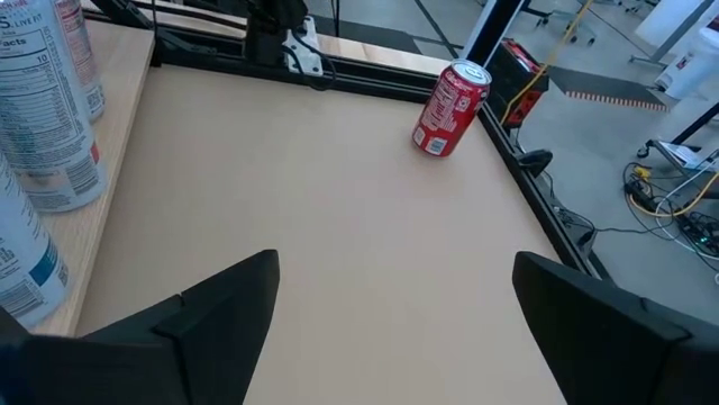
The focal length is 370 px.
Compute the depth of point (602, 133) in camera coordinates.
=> Measured from the camera, point (602, 133) is 289.0 centimetres away.
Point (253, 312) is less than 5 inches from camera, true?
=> Yes.
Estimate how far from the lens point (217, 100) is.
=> The depth of point (217, 100) is 46.4 centimetres.
